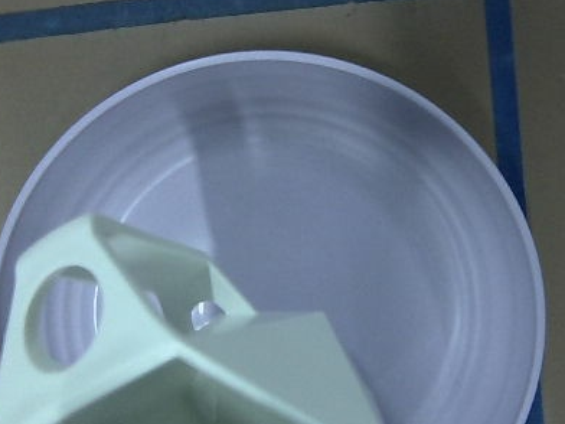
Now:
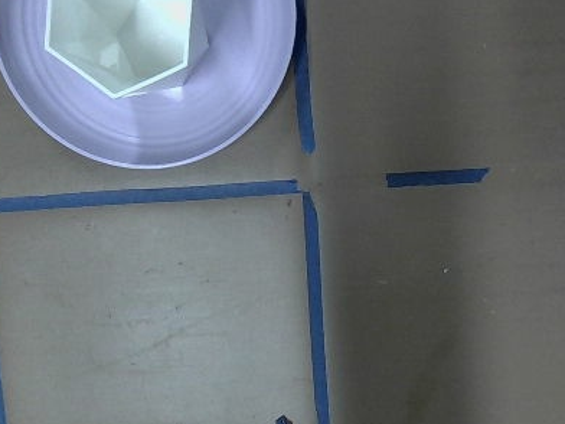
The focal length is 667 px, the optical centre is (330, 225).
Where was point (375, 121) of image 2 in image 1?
out of view
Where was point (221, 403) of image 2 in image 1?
out of view
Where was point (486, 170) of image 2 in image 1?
out of view
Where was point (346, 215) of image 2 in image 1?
out of view
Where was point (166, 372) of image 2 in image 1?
out of view
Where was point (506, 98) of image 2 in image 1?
out of view
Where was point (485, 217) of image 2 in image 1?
out of view
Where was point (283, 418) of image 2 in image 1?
out of view
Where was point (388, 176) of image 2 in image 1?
out of view
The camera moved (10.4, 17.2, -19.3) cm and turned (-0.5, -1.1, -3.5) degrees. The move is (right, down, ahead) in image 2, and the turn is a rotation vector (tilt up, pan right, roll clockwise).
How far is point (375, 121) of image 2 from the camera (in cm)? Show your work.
In image 1: out of view, so can't triangulate
Estimated depth: about 47.2 cm
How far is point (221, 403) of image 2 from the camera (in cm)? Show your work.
In image 1: out of view, so can't triangulate
Estimated depth: about 50.0 cm
